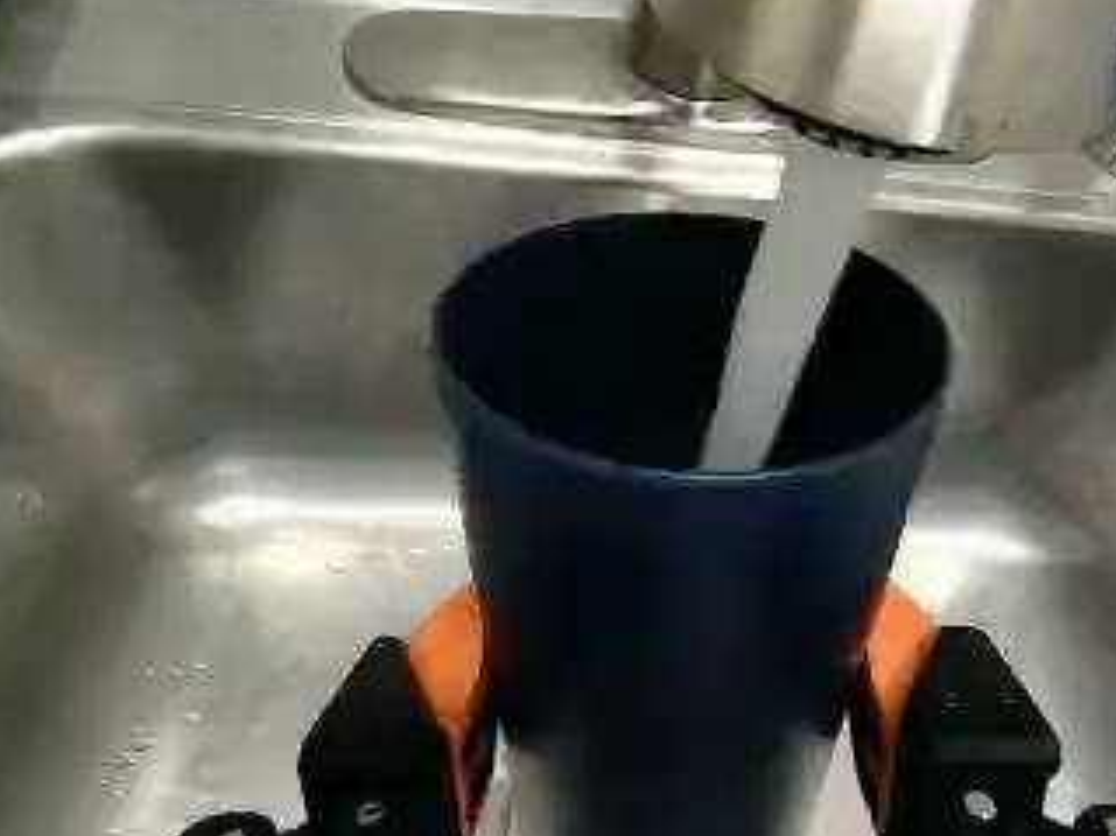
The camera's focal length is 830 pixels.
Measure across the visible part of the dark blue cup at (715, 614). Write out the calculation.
Real span ≈ 6.5 cm
Endpoints: (467, 538), (858, 659)
Apparent span = √((858 − 467)² + (659 − 538)²) = 409 px
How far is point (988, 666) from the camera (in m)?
0.140
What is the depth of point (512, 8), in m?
0.336
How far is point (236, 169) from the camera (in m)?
0.294
